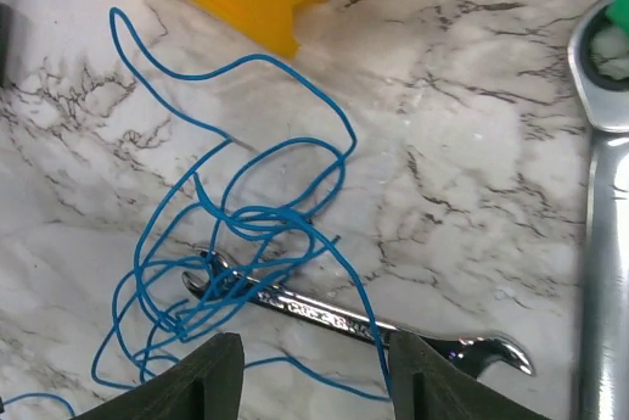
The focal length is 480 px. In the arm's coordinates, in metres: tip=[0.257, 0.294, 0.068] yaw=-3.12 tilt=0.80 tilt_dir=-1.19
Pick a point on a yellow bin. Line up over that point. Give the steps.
Yellow bin: at (259, 10)
Spot straight below the gripper: (359, 313)
Offset right in the picture ≈ -0.018 m
Offset up in the picture ≈ 0.102 m
Picture right, in the arm's axes = (cos(yaw), sin(yaw)) = (cos(-3.12), sin(-3.12)) = (-1.000, -0.022)
Picture up, in the arm's axes = (-sin(yaw), cos(yaw)) = (0.022, -1.000)
Move = offset right × picture right + offset up × picture up = -0.018 × (-1.000, -0.022) + 0.102 × (0.022, -1.000) = (0.020, -0.102) m
New position = tip + move = (0.257, 0.294) + (0.020, -0.102) = (0.277, 0.192) m
Length of the move = √(0.020² + (-0.102)²) = 0.104 m
Already lined up (within 0.02 m)? 0.104 ≥ 0.02, so no
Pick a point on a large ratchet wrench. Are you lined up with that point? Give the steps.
Large ratchet wrench: at (621, 107)
Spot straight below the gripper: (359, 313)
Offset right in the picture ≈ 0.088 m
Offset up in the picture ≈ 0.071 m
Picture right, in the arm's axes = (cos(yaw), sin(yaw)) = (cos(-3.12), sin(-3.12)) = (-1.000, -0.022)
Picture up, in the arm's axes = (-sin(yaw), cos(yaw)) = (0.022, -1.000)
Move = offset right × picture right + offset up × picture up = 0.088 × (-1.000, -0.022) + 0.071 × (0.022, -1.000) = (-0.086, -0.073) m
New position = tip + move = (0.257, 0.294) + (-0.086, -0.073) = (0.171, 0.221) m
Length of the move = √((-0.086)² + (-0.073)²) = 0.113 m
Lined up (within 0.02 m)? 0.113 ≥ 0.02, so no
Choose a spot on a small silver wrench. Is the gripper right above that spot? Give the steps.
Small silver wrench: at (472, 353)
Spot straight below the gripper: (359, 313)
Offset right in the picture ≈ 0.045 m
Offset up in the picture ≈ -0.013 m
Picture right, in the arm's axes = (cos(yaw), sin(yaw)) = (cos(-3.12), sin(-3.12)) = (-1.000, -0.022)
Picture up, in the arm's axes = (-sin(yaw), cos(yaw)) = (0.022, -1.000)
Move = offset right × picture right + offset up × picture up = 0.045 × (-1.000, -0.022) + (-0.013) × (0.022, -1.000) = (-0.045, 0.012) m
New position = tip + move = (0.257, 0.294) + (-0.045, 0.012) = (0.212, 0.306) m
Length of the move = √((-0.045)² + 0.012²) = 0.047 m
Lined up (within 0.02 m)? 0.047 ≥ 0.02, so no
